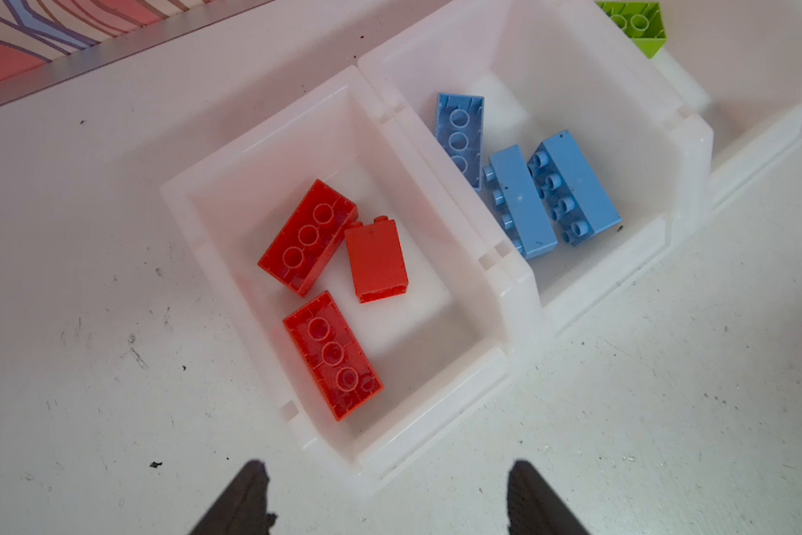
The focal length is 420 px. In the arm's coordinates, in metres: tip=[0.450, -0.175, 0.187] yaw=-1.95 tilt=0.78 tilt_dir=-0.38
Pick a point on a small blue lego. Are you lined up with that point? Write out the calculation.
Small blue lego: pixel (460, 110)
Spot straight below the gripper: (382, 436)
Error right in the image ~ 0.053 m
Error up in the image ~ 0.188 m
Image right, in the arm's axes = (cos(yaw), sin(yaw)) = (cos(-1.95), sin(-1.95)) = (-0.370, -0.929)
Image up, in the arm's axes = (-sin(yaw), cos(yaw)) = (0.929, -0.370)
Move = error right * image right + error up * image up = 0.053 * (-0.370, -0.929) + 0.188 * (0.929, -0.370) = (0.155, -0.119) m
Goal = tip + move = (0.450, -0.175) + (0.155, -0.119) = (0.605, -0.294) m
Length of the move = sqrt(0.155**2 + (-0.119)**2) = 0.195 m
Lined up (within 0.02 m)? 0.195 >= 0.02, so no
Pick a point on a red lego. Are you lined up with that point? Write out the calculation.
Red lego: pixel (348, 379)
Spot straight below the gripper: (382, 436)
Error right in the image ~ -0.021 m
Error up in the image ~ 0.027 m
Image right, in the arm's axes = (cos(yaw), sin(yaw)) = (cos(-1.95), sin(-1.95)) = (-0.370, -0.929)
Image up, in the arm's axes = (-sin(yaw), cos(yaw)) = (0.929, -0.370)
Move = error right * image right + error up * image up = -0.021 * (-0.370, -0.929) + 0.027 * (0.929, -0.370) = (0.033, 0.010) m
Goal = tip + move = (0.450, -0.175) + (0.033, 0.010) = (0.483, -0.165) m
Length of the move = sqrt(0.033**2 + 0.010**2) = 0.034 m
Lined up (within 0.02 m)? 0.034 >= 0.02, so no
